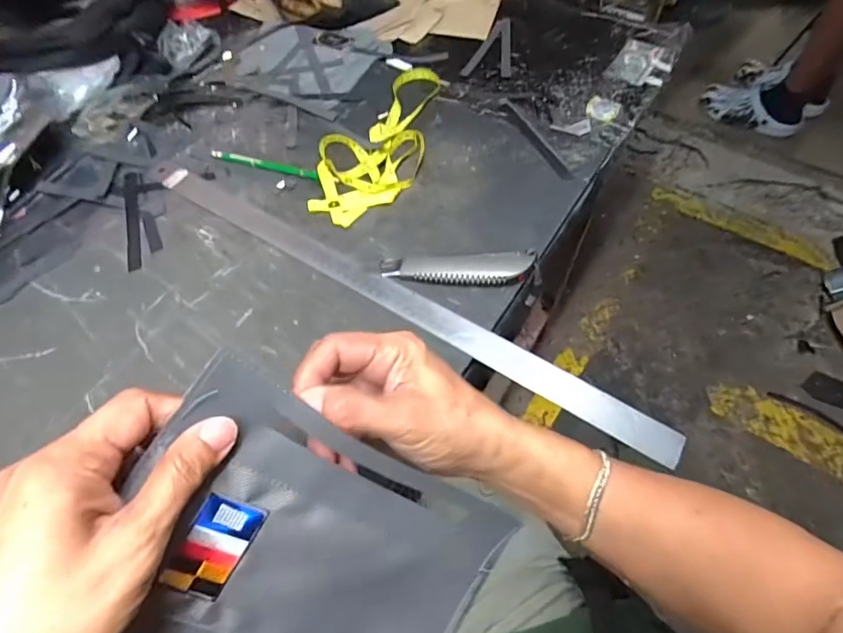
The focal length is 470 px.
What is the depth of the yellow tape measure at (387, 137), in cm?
54.9
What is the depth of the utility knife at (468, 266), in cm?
45.3
